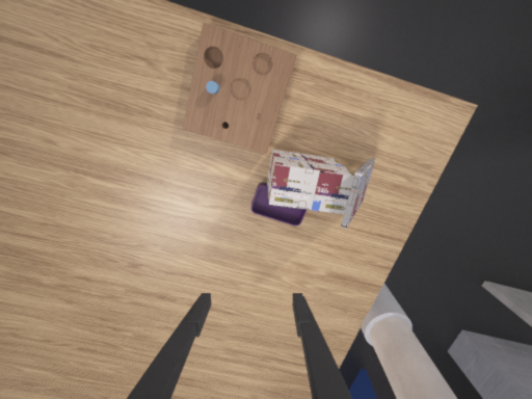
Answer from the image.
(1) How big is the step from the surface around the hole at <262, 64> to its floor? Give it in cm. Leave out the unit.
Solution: 0.6
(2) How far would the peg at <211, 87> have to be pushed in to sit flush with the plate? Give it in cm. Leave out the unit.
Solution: 1.8
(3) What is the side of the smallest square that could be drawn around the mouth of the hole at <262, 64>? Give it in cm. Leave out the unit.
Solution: 2.5
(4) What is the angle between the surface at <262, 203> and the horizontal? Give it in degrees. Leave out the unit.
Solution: 0
